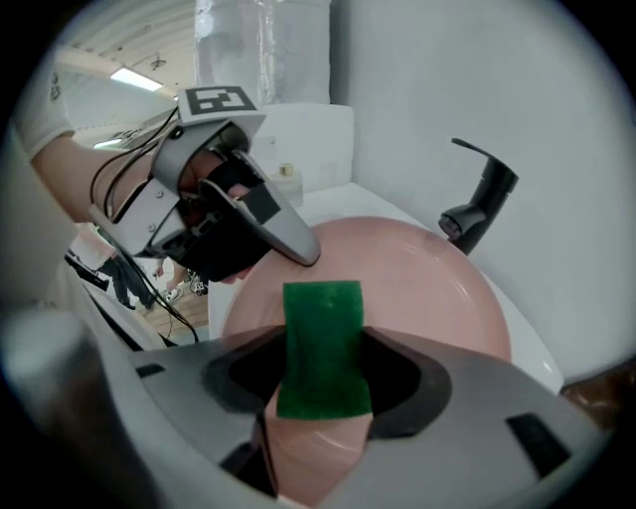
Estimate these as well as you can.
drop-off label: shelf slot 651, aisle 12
How much distance separates the camera from the spot at column 410, row 192?

31.6 cm

Distance between the spot at column 337, row 326 and the spot at column 235, row 308 please

7.3 cm

which one closer to camera, the plate seen at column 422, row 282 or the green scrubber seen at column 323, row 348?

The green scrubber

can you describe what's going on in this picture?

a gripper is holding a green rectangular pad in front of a pink plate at a white sink. another gripper, worn on a person's arm, is by the plate on the left. there's a black faucet on the right, and part of a room with other people shows in the background on the left.

Determine whether the spot at column 358, row 312 is positioned farther from the camera than the spot at column 412, row 175. (Y/N)

N

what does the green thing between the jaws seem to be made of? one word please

sponge

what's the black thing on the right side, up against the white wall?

a faucet

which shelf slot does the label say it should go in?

slot 651

